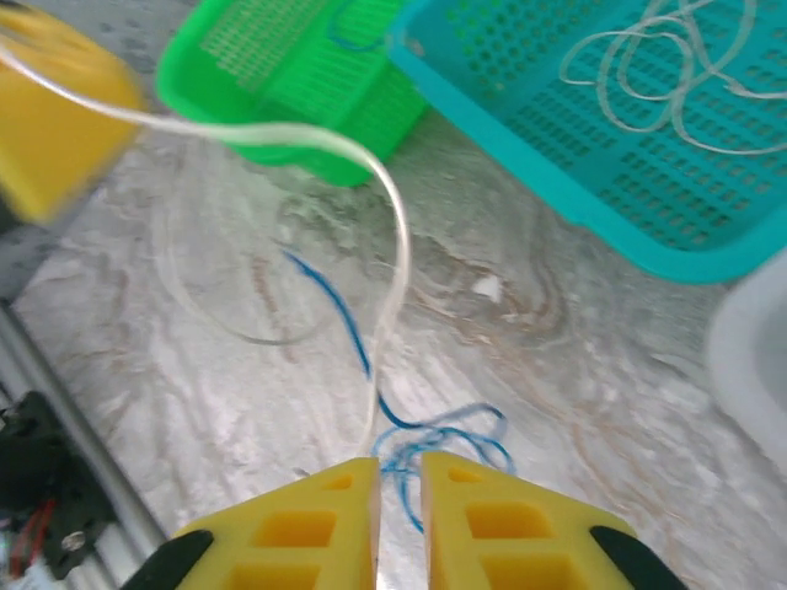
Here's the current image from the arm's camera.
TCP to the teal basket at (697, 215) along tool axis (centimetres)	21.4
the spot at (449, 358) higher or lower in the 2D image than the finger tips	higher
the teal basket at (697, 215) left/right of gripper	right
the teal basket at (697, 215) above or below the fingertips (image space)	above
